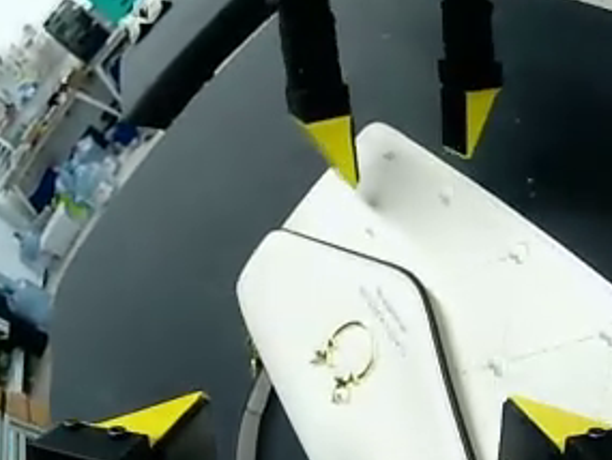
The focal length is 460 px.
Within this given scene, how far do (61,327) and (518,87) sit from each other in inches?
26.21

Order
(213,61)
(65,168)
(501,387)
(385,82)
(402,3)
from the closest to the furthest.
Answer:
(501,387) → (385,82) → (402,3) → (213,61) → (65,168)

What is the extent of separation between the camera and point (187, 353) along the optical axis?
1.159 feet

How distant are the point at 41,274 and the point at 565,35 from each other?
455.4 centimetres

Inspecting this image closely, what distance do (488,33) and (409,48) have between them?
19.4cm

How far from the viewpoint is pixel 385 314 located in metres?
0.177

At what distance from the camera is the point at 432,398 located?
0.146m

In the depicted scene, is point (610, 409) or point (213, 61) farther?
point (213, 61)

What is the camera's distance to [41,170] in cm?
426.9

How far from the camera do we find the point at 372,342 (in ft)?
0.576

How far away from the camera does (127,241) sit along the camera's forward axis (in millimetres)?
568

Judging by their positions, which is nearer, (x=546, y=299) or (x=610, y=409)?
(x=610, y=409)

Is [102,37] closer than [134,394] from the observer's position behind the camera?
No

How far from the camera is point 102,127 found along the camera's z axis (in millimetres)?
4328

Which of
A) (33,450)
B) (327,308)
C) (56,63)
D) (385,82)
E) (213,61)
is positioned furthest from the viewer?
(56,63)

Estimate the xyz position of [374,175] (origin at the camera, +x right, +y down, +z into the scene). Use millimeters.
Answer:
(34, -27, 224)

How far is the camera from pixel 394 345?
167 mm

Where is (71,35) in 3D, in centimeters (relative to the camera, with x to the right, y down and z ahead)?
(-240.2, -194.9, 385.9)

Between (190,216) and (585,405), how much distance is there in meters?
0.426

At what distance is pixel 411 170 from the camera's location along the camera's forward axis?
209mm

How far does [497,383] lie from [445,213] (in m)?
0.076

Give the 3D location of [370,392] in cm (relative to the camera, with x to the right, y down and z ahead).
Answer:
(2.4, 6.3, 16.7)

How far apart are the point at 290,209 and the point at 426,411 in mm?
231
